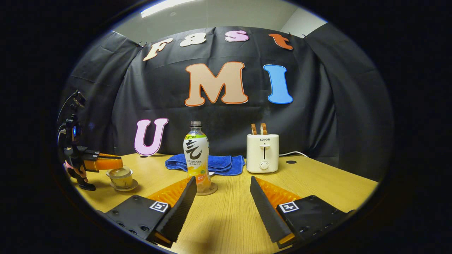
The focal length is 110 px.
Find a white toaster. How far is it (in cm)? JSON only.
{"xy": [262, 153], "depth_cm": 42.6}
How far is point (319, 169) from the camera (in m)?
0.35
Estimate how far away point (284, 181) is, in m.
0.32
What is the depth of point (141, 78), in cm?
56.1
